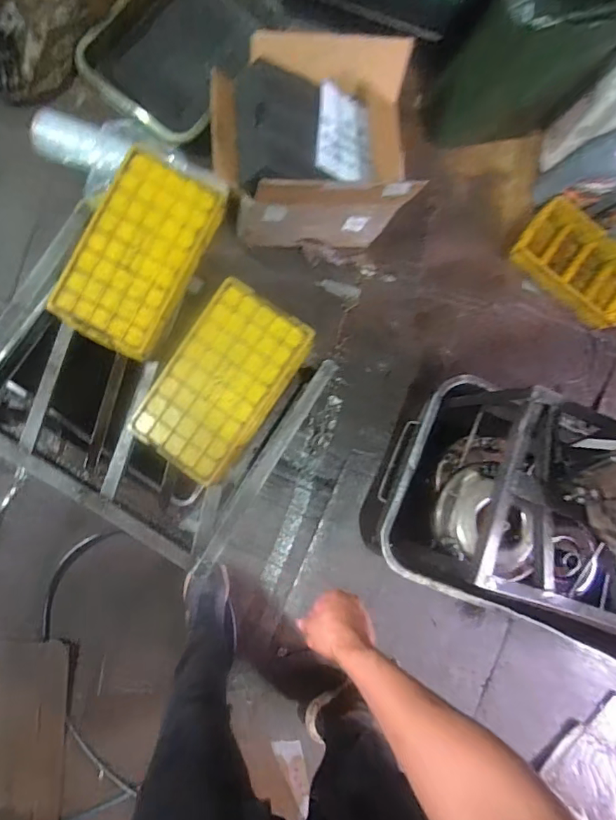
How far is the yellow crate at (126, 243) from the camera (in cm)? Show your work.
Endpoints: (181, 173), (92, 340)
True span ≈ 35.5 cm
Span in pixels = √((181 − 92)² + (340 − 173)²) = 189 px
Focal length ≈ 500 px
Distance from the camera = focal length × true span / span in pixels = 500 × 35.5 / 189 = 93.9 cm
